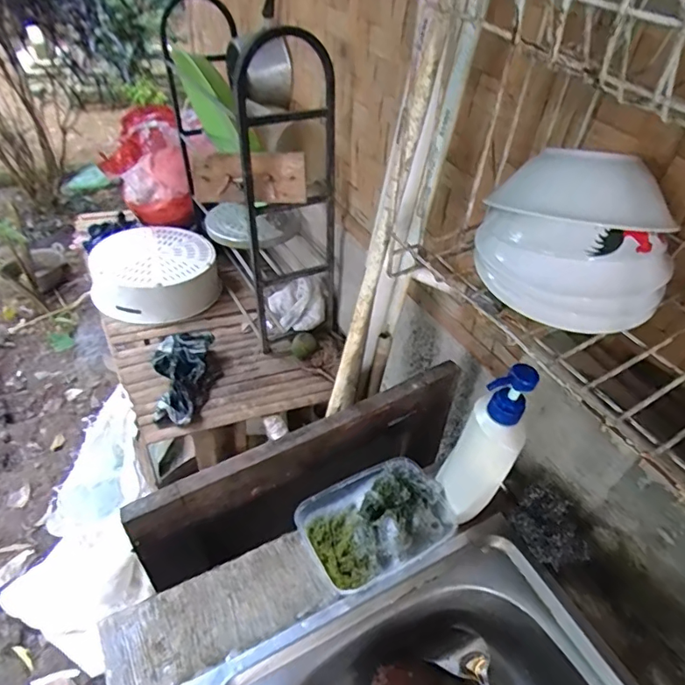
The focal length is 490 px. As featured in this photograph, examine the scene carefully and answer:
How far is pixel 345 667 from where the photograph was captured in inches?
21.64

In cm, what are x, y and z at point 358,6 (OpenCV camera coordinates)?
(2.7, -56.0, 82.0)

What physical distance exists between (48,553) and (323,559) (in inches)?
47.65

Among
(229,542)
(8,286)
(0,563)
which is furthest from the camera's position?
(8,286)

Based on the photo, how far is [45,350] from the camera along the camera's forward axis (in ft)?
6.909

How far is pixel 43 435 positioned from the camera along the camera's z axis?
1.748 m

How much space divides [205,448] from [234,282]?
0.580 meters

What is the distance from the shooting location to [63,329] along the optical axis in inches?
85.53

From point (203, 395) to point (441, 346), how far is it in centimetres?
48.6

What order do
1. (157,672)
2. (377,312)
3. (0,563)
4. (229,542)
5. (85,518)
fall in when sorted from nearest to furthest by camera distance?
1. (157,672)
2. (229,542)
3. (377,312)
4. (85,518)
5. (0,563)

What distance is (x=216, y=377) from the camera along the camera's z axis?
104.8 cm

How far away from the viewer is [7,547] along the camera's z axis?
141.1 centimetres

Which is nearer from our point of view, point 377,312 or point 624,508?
point 624,508

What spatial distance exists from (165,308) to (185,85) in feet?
1.637

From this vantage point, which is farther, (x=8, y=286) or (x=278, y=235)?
(x=8, y=286)

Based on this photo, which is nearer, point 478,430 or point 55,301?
point 478,430

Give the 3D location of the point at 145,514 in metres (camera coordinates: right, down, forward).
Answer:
(-0.220, 0.193, 0.552)

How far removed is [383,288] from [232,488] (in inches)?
13.43

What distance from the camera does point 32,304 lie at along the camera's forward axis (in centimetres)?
234.3

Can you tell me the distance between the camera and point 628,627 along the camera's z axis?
53.5 cm

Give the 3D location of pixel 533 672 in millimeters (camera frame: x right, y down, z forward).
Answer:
(219, 378, 564)

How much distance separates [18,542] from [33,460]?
294mm

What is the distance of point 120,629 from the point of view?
1.638ft
